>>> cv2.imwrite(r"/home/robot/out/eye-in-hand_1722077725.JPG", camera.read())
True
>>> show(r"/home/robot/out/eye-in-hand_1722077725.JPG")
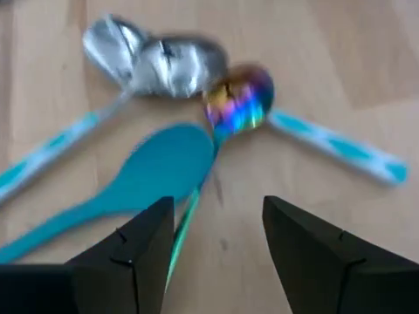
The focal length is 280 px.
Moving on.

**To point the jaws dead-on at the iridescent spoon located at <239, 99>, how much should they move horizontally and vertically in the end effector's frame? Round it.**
1 cm to the right, then 3 cm up

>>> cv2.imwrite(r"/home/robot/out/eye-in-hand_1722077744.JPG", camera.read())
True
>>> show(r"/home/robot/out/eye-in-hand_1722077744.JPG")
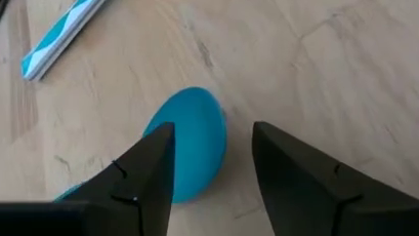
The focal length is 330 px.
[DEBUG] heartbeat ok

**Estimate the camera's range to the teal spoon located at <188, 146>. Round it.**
11 cm

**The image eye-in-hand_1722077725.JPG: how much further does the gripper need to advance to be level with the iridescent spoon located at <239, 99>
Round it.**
4 cm

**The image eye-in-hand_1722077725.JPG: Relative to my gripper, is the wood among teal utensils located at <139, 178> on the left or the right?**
Left

